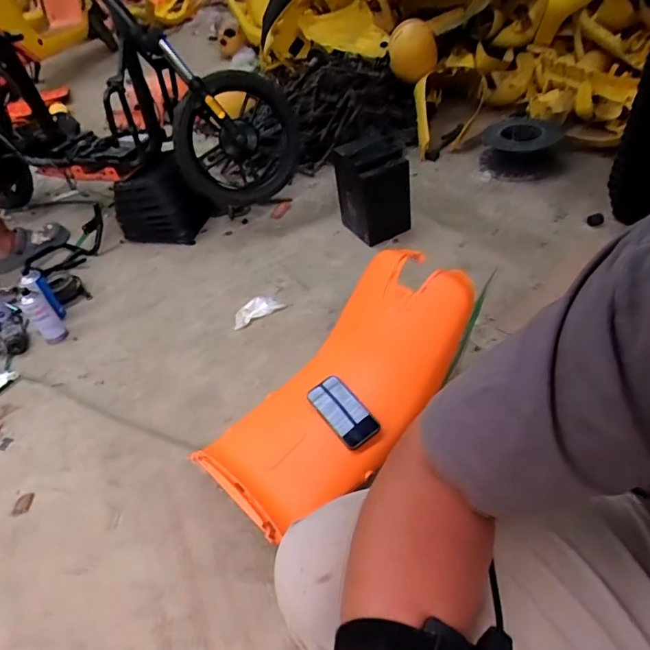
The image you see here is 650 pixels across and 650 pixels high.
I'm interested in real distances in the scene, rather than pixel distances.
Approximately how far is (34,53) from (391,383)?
2307 mm

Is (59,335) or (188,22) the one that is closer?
(59,335)

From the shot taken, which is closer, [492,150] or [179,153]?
[179,153]

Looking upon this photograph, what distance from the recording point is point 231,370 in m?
1.230

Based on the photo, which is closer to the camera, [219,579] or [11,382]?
[219,579]

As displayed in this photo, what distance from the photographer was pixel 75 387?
1270mm

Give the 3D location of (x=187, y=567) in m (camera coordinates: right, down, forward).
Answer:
(-0.252, 0.443, 0.920)

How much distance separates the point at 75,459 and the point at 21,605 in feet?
0.974

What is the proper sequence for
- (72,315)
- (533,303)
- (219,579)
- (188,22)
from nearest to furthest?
(219,579), (533,303), (72,315), (188,22)

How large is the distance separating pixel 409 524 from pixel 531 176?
1.539m

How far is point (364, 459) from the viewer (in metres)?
0.987

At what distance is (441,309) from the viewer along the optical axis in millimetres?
1031

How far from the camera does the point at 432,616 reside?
12.38 inches

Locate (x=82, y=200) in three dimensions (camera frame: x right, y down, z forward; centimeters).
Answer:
(-85.9, -44.1, 178.2)

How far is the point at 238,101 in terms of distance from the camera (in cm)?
137.5

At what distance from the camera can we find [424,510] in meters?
0.345

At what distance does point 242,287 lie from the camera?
1.464 metres

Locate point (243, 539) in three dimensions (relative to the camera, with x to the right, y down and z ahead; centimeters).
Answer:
(-15.5, 40.6, 95.3)

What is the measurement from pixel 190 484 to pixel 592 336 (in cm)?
94.3

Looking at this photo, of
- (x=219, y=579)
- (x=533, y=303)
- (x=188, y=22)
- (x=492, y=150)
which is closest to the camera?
(x=219, y=579)

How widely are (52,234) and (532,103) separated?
1.799m

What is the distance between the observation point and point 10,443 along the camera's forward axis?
117.4 centimetres

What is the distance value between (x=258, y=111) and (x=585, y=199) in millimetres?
1146
